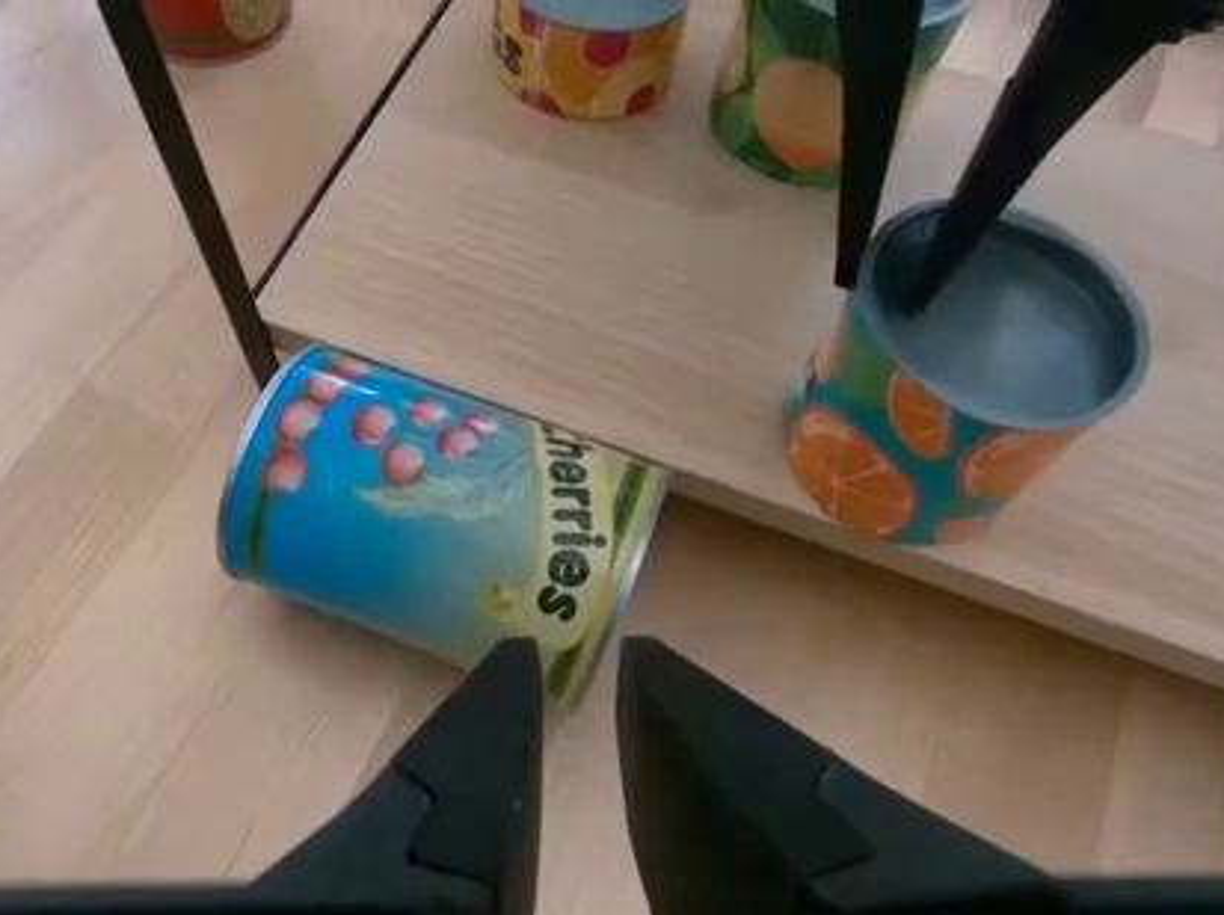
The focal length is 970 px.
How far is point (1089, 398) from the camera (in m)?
0.208
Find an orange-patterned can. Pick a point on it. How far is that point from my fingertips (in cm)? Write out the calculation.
Where the fingertips would meet: pixel (594, 700), depth ≈ 10.9 cm
Orange-patterned can: pixel (588, 48), depth ≈ 29.2 cm
Ahead = object depth - fingertip depth = 29.2 - 10.9 = 18.3 cm
Right of the fingertips ≈ 1.6 cm
Down from the fingertips ≈ -16.5 cm
Total distance = √(ahead² + right² + down²) = √(18.3² + 1.6² + (-16.5)²) = 24.7 cm
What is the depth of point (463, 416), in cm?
23.8
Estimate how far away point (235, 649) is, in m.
0.272
